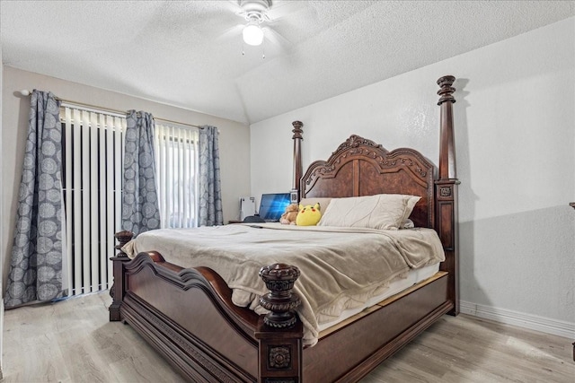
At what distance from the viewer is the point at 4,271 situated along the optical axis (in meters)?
2.75

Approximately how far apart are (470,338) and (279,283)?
1864mm

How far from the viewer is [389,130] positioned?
314 centimetres

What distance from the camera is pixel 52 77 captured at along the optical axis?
302cm

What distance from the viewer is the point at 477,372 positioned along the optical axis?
1.65 meters

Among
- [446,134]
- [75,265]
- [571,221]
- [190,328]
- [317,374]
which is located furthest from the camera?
[75,265]

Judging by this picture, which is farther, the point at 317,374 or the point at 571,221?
the point at 571,221

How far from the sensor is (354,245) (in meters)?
1.62

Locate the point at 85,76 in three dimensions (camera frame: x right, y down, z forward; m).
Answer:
(-2.16, -1.23, 3.04)

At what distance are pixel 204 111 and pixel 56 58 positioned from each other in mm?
1830

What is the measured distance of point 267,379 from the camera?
111 centimetres

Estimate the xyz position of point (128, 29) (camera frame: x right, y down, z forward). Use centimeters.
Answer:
(-127, -130, 227)

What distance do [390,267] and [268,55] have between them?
2202 mm

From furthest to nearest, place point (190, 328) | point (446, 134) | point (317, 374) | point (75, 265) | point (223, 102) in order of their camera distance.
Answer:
1. point (223, 102)
2. point (75, 265)
3. point (446, 134)
4. point (190, 328)
5. point (317, 374)

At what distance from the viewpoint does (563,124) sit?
84.3 inches

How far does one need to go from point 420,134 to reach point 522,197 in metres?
1.03

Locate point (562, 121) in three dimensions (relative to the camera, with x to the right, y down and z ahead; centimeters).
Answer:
(208, -53, 214)

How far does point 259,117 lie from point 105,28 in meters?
2.54

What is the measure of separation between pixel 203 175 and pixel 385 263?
3.10 m

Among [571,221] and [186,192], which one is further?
[186,192]

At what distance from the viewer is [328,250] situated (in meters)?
1.46

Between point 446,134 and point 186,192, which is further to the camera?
point 186,192

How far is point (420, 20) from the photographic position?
221cm
